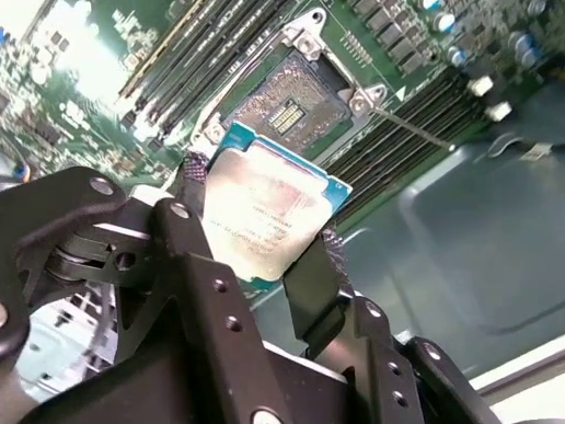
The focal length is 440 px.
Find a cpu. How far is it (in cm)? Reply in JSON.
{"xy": [272, 210], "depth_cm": 14.3}
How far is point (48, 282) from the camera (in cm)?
9.9
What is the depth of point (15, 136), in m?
0.272
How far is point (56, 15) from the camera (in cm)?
23.2
